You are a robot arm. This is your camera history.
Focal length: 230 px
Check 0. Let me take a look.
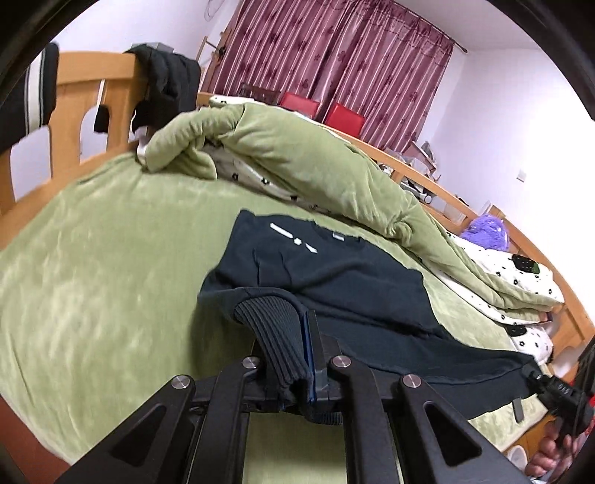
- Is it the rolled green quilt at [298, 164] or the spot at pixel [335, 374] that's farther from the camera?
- the rolled green quilt at [298, 164]
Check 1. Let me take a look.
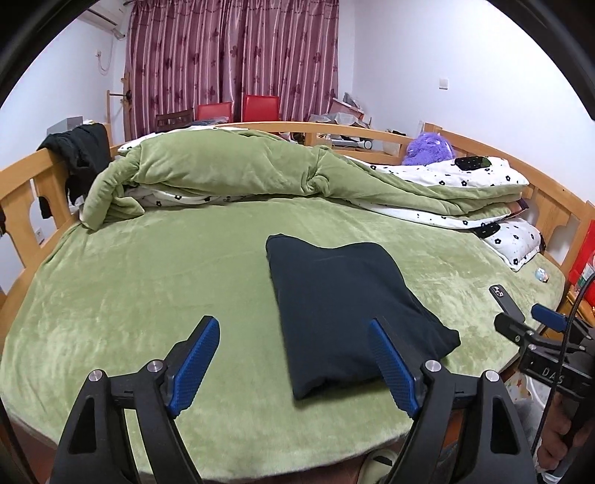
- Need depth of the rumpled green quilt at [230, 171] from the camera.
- 696 millimetres
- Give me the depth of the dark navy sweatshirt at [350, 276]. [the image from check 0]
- 475 millimetres
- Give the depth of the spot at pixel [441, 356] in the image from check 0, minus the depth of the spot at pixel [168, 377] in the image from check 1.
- 309 millimetres
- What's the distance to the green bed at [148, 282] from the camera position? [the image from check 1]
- 434 millimetres
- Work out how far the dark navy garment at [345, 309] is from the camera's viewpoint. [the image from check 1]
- 336 millimetres
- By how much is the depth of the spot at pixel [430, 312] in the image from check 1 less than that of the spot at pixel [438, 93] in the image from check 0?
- 1363 millimetres
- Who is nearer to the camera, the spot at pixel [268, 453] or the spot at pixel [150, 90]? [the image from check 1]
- the spot at pixel [268, 453]
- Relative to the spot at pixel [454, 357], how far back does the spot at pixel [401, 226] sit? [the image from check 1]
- 391 millimetres
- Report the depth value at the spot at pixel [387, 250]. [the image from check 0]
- 706 millimetres
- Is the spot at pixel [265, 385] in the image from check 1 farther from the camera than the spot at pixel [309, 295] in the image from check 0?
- nope
